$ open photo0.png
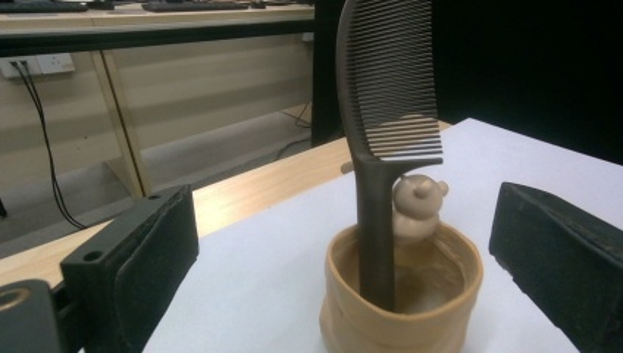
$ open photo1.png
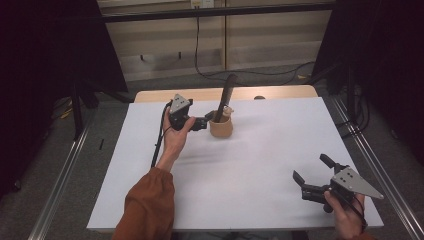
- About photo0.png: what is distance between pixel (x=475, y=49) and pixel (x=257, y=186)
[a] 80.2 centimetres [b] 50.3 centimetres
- [a] 80.2 centimetres
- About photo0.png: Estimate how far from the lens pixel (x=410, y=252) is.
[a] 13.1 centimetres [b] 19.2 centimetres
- [b] 19.2 centimetres
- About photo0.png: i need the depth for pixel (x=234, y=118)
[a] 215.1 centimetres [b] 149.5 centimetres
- [b] 149.5 centimetres
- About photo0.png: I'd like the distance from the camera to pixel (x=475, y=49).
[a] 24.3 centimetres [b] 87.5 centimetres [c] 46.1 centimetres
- [b] 87.5 centimetres
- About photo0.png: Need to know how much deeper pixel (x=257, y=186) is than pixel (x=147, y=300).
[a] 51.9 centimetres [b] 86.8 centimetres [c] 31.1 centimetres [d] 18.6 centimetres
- [c] 31.1 centimetres
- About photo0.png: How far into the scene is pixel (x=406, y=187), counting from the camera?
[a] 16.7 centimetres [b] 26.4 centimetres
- [a] 16.7 centimetres
